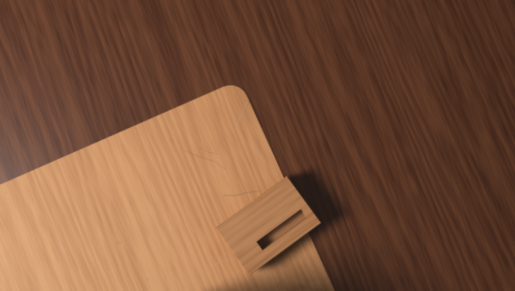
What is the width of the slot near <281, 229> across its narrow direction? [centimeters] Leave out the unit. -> 0.8
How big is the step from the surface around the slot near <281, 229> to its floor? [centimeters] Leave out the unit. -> 1.2
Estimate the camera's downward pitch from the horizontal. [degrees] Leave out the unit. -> 85
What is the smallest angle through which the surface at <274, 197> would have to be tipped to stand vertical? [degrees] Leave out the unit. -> 90
